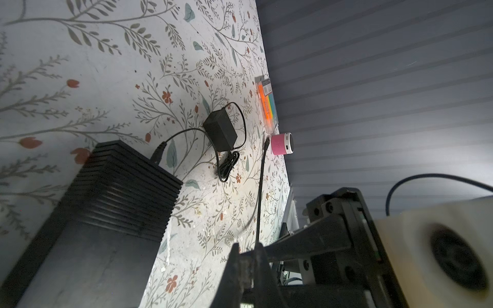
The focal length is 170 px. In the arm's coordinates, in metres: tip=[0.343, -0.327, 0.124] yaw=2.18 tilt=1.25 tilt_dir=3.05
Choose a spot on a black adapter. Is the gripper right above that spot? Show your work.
Black adapter: at (220, 130)
Going straight down, the gripper lands at: (146, 246)
Offset right in the picture ≈ 0.085 m
Offset up in the picture ≈ 0.126 m
Picture right, in the arm's axes = (cos(yaw), sin(yaw)) = (cos(2.18), sin(2.18)) = (-0.572, 0.820)
Picture up, in the arm's axes = (-sin(yaw), cos(yaw)) = (-0.820, -0.572)
Move = offset right × picture right + offset up × picture up = 0.085 × (-0.572, 0.820) + 0.126 × (-0.820, -0.572) = (-0.152, -0.002) m
Goal = tip + move = (0.343, -0.327) + (-0.152, -0.002) = (0.191, -0.329) m
Length of the move = √((-0.152)² + (-0.002)²) = 0.152 m
Lined up (within 0.02 m)? 0.152 ≥ 0.02, so no
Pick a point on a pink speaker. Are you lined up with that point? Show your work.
Pink speaker: at (282, 144)
Going straight down, the gripper lands at: (146, 246)
Offset right in the picture ≈ 0.384 m
Offset up in the picture ≈ 0.216 m
Picture right, in the arm's axes = (cos(yaw), sin(yaw)) = (cos(2.18), sin(2.18)) = (-0.572, 0.820)
Picture up, in the arm's axes = (-sin(yaw), cos(yaw)) = (-0.820, -0.572)
Move = offset right × picture right + offset up × picture up = 0.384 × (-0.572, 0.820) + 0.216 × (-0.820, -0.572) = (-0.397, 0.191) m
Goal = tip + move = (0.343, -0.327) + (-0.397, 0.191) = (-0.054, -0.136) m
Length of the move = √((-0.397)² + 0.191²) = 0.441 m
Lined up (within 0.02 m)? 0.441 ≥ 0.02, so no
